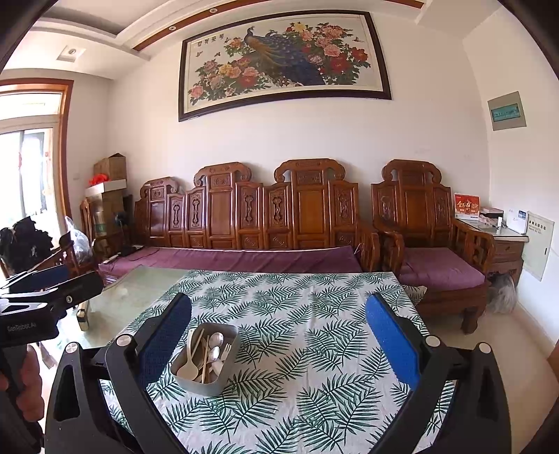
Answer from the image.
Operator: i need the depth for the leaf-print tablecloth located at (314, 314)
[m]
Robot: Roughly 0.6 metres.
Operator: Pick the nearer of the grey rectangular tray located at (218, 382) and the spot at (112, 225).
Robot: It looks like the grey rectangular tray located at (218, 382) is nearer.
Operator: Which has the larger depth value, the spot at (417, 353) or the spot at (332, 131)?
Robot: I think the spot at (332, 131).
